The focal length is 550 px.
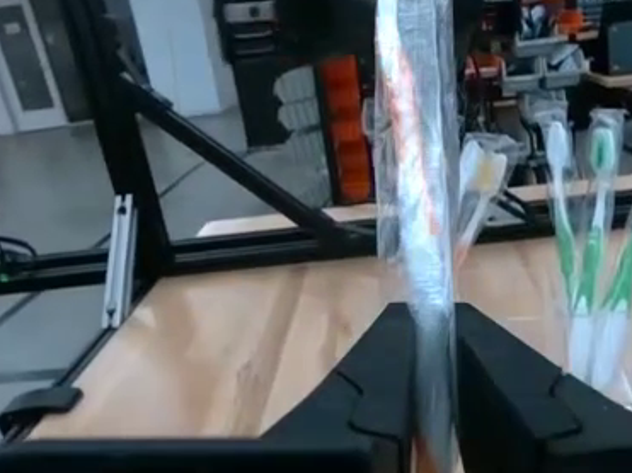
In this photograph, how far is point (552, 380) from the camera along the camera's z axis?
0.069 metres

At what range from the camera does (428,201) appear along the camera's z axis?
11.7 cm

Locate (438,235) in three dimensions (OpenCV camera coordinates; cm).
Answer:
(2.6, 0.0, 11.5)

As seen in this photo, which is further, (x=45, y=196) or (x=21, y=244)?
(x=45, y=196)

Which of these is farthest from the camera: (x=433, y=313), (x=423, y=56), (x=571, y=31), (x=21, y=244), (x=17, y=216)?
(x=17, y=216)

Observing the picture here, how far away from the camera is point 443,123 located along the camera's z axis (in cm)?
12.1

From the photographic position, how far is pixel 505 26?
322 millimetres

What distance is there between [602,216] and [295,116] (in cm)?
235.1

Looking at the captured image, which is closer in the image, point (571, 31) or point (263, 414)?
point (263, 414)

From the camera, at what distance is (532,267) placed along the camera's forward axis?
535 millimetres

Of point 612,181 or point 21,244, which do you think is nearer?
point 612,181

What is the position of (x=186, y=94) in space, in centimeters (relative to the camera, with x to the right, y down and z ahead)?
(-105.5, -118.1, 470.8)

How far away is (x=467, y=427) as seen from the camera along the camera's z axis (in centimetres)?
8.4

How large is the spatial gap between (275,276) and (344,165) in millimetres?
1978

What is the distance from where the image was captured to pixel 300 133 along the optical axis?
2.649 metres

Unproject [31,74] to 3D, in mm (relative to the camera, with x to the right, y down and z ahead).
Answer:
(-2235, -1293, 4610)

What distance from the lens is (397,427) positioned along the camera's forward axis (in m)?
0.060

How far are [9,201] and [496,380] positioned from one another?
14.225 feet

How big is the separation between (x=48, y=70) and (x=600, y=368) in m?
5.016

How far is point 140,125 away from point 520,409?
1.996ft

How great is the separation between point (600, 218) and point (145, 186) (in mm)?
476

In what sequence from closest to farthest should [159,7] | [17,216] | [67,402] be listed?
[67,402], [17,216], [159,7]

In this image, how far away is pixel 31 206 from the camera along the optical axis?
3699 mm
